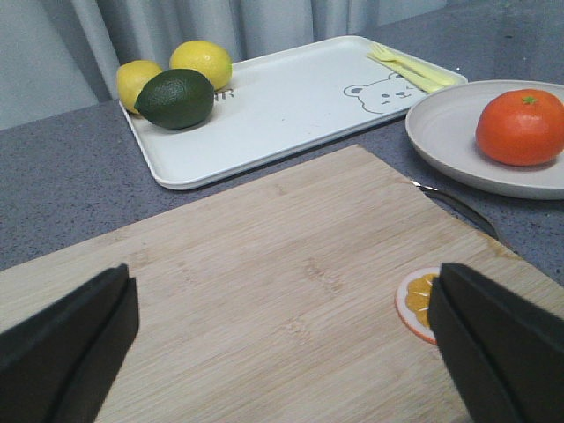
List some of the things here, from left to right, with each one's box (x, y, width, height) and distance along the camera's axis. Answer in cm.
wooden cutting board: [0, 146, 564, 277], 27.4 cm
yellow lemon: [116, 60, 46, 54], 50.0 cm
white tray: [122, 36, 304, 153], 52.2 cm
green avocado: [135, 69, 79, 61], 45.7 cm
yellow lemon: [170, 41, 63, 50], 52.8 cm
yellow plastic fork: [367, 53, 77, 40], 52.7 cm
yellow plastic fork: [372, 42, 86, 44], 61.1 cm
orange slice coaster: [395, 267, 45, 78], 26.2 cm
black knife: [411, 180, 90, 61], 33.5 cm
red tomato: [476, 89, 88, 77], 35.9 cm

